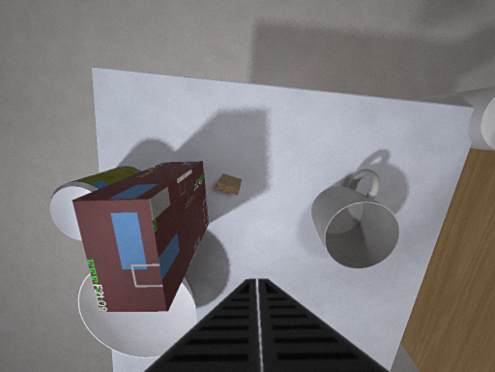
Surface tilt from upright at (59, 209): 90 degrees
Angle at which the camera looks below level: 75 degrees
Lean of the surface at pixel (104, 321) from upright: 28 degrees
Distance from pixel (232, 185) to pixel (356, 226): 21 cm
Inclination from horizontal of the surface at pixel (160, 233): 88 degrees
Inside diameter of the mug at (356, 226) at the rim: 9 cm
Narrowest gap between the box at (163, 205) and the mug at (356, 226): 16 cm
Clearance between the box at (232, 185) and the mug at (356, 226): 11 cm
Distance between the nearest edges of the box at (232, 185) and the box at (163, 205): 3 cm
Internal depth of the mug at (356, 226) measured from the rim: 8 cm
